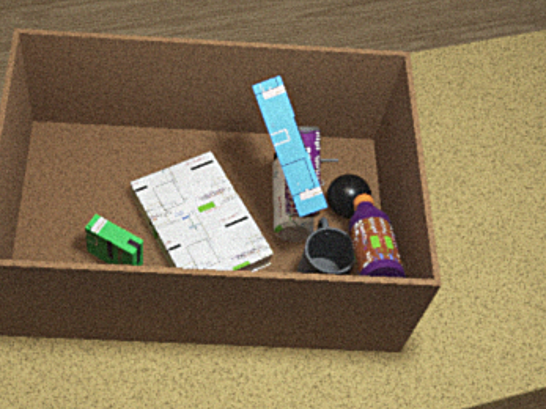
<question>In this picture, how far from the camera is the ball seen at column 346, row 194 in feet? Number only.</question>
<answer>4.7</answer>
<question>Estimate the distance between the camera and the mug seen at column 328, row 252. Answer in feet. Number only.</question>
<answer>4.7</answer>
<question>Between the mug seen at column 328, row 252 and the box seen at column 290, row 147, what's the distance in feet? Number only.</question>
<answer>0.7</answer>
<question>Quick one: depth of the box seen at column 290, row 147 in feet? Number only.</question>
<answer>4.3</answer>
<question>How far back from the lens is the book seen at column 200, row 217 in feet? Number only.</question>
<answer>4.6</answer>
